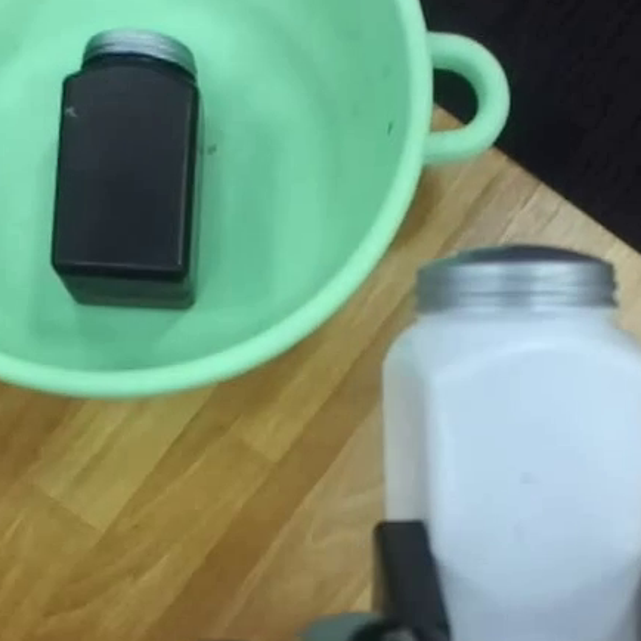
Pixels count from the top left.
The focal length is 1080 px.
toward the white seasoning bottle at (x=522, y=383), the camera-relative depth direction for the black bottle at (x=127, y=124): closer
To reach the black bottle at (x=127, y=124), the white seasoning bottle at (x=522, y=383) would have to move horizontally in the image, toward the left.
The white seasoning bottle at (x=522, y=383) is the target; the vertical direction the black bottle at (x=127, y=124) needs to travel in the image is down.
